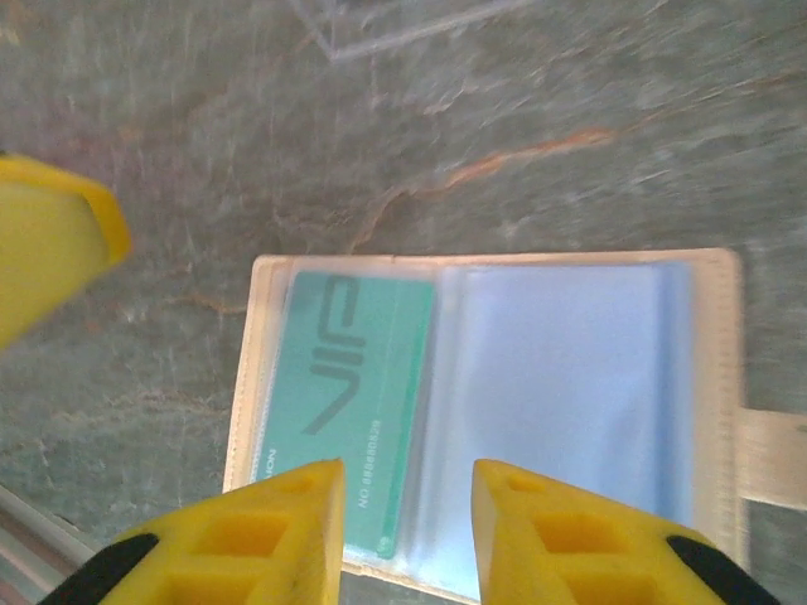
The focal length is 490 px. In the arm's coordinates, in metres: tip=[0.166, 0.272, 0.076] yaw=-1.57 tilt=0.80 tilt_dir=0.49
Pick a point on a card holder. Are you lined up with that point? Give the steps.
Card holder: pixel (568, 378)
Going straight down, the gripper lands at: (497, 459)
Error right in the image ≈ 0.022 m
Error up in the image ≈ 0.023 m
Image right, in the arm's axes = (cos(yaw), sin(yaw)) = (cos(-1.57), sin(-1.57)) = (0.001, -1.000)
Image up, in the arm's axes = (-sin(yaw), cos(yaw)) = (1.000, 0.001)
Move = error right × image right + error up × image up = 0.022 × (0.001, -1.000) + 0.023 × (1.000, 0.001) = (0.023, -0.022) m
Goal = tip + move = (0.166, 0.272) + (0.023, -0.022) = (0.189, 0.250) m
Length of the move = √(0.023² + (-0.022)²) = 0.032 m
Lined up (within 0.02 m)? 0.032 ≥ 0.02, so no
